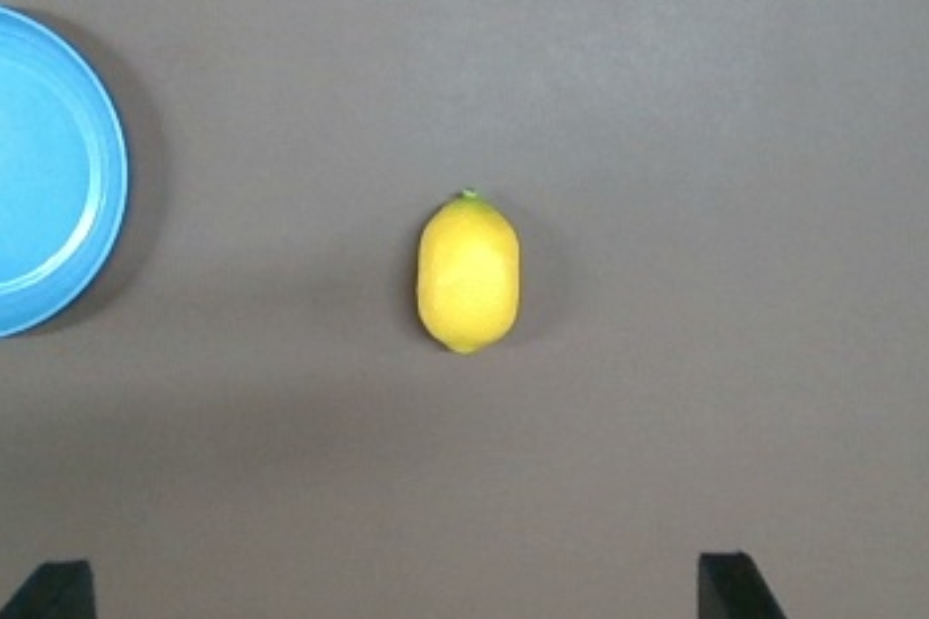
How far apart are the jaw tips and the lemon near (469, 244)? A rough figure will do. Say it as you would aloud. -> Forty-one centimetres.
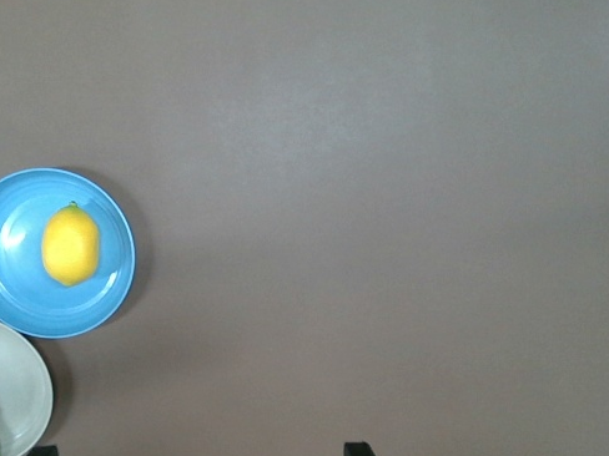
How far apart are the jaw tips and the lemon near (70, 244)? A rough figure will do. Say it as you would aloud. -> Forty centimetres.
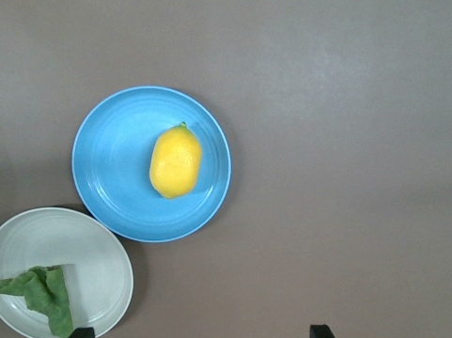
How far apart are the jaw tips and the blue plate near (117, 135)? A rough figure will do. Say it as you would aloud. -> Thirty-six centimetres.
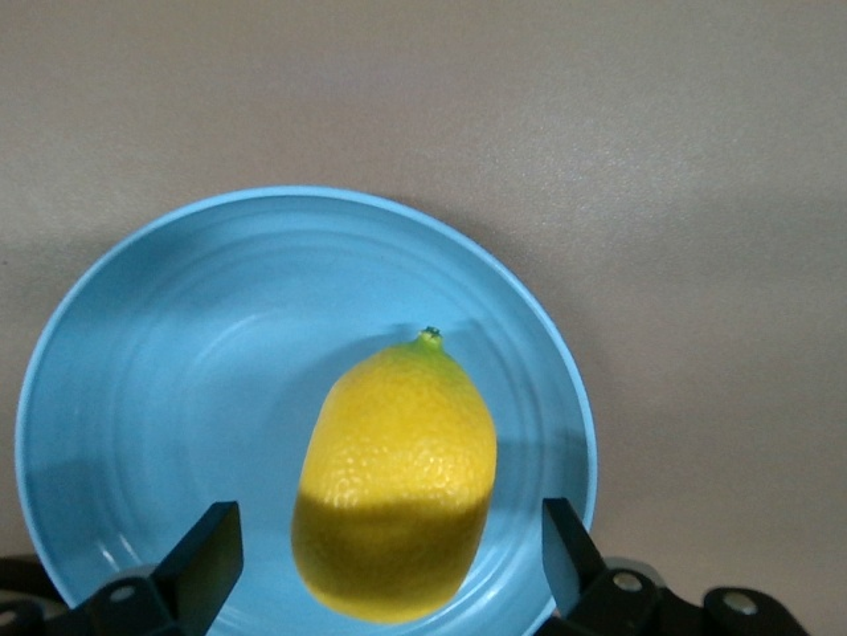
How far apart are the jaw tips and the blue plate near (187, 365)? A rough figure will do. Say it as you would aloud. -> Nine centimetres.
